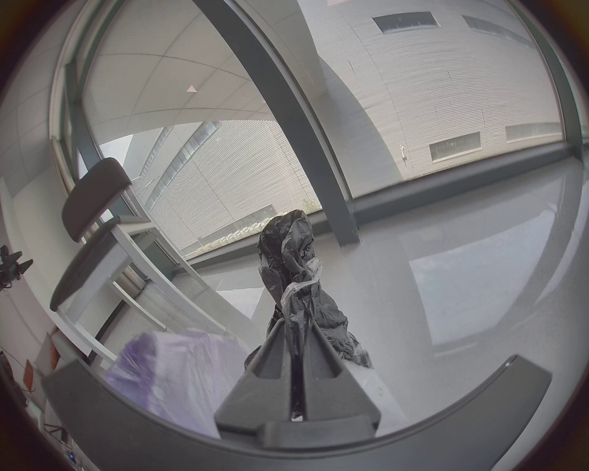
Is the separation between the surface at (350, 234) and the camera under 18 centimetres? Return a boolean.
false
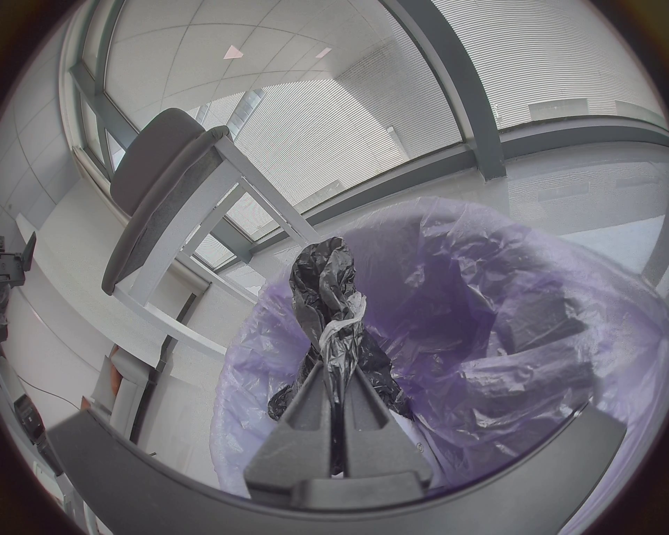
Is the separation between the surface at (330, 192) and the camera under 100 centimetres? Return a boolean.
true
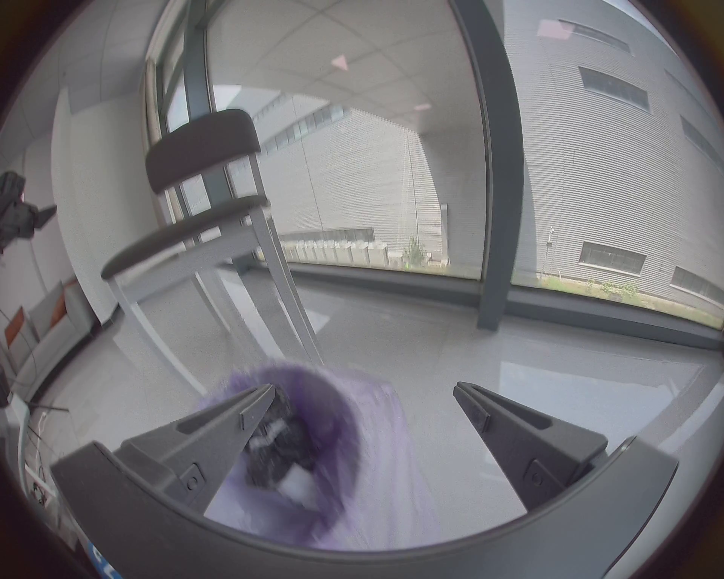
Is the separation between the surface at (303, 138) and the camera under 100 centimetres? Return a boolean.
true
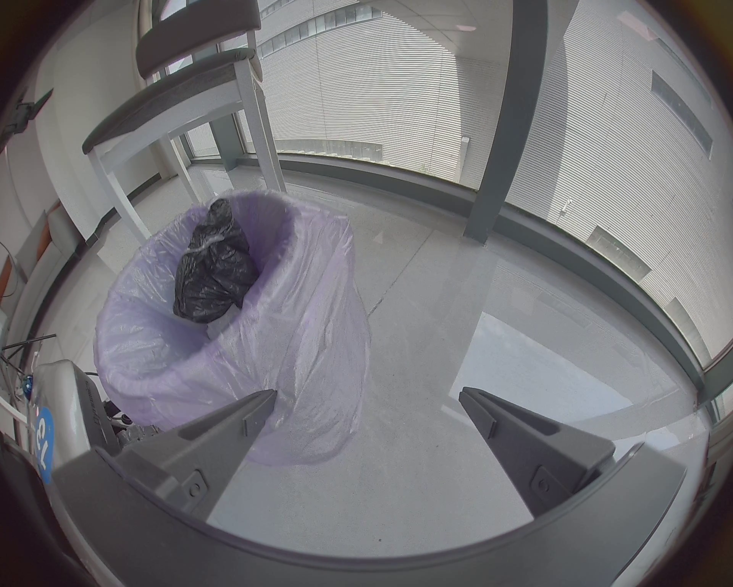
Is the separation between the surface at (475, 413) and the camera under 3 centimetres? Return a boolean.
false
